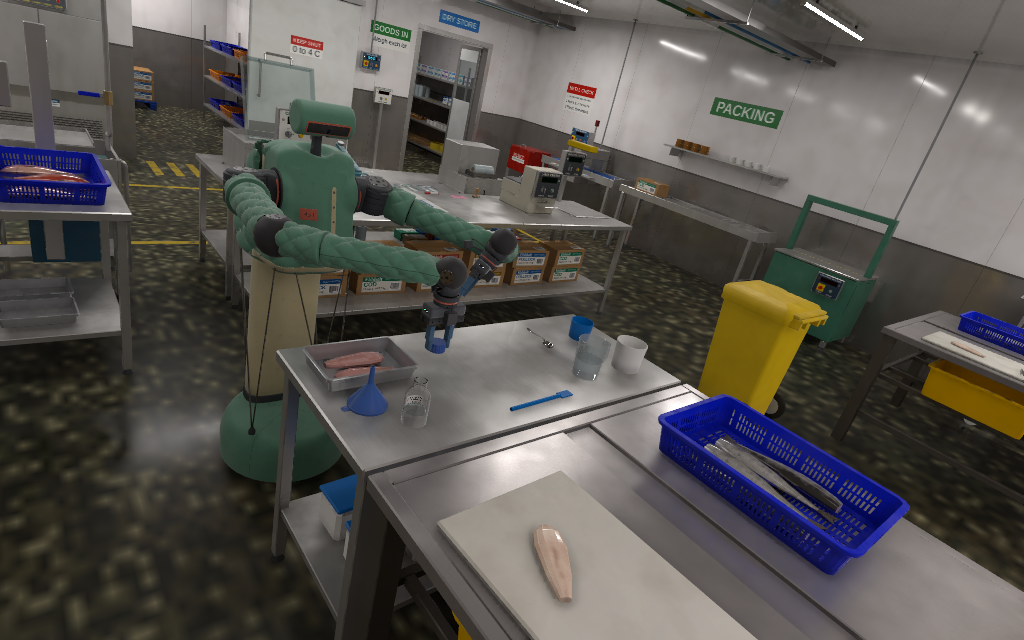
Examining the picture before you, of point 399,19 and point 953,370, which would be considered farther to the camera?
point 399,19

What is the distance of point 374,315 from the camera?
13.508 ft

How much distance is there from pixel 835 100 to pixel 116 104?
7686 millimetres

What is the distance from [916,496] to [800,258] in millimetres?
2812

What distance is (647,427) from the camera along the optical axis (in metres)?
1.830

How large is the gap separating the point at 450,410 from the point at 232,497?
1.220 m

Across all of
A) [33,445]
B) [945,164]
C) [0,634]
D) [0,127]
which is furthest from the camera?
[945,164]

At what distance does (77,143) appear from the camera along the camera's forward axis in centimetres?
316.2

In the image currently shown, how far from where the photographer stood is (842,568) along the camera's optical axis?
1413 millimetres

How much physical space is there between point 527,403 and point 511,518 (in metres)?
0.523

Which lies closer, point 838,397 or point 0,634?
point 0,634

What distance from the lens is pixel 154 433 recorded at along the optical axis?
252.1cm

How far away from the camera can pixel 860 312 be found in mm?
5824

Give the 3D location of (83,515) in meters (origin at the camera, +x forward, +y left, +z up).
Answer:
(2.060, 1.556, -0.710)

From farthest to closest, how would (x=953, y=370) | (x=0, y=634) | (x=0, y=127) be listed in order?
(x=953, y=370) → (x=0, y=127) → (x=0, y=634)

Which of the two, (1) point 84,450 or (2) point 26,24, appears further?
(2) point 26,24

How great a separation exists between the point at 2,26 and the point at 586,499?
6.421m

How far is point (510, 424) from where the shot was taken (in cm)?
166.9

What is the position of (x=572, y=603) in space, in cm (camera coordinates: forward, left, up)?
(111.2, -11.9, -55.6)

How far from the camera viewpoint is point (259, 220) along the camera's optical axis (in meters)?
1.506

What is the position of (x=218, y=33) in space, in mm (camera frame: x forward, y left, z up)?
(9971, 5159, 5036)

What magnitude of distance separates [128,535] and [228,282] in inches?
82.00

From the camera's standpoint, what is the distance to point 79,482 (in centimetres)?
218.9
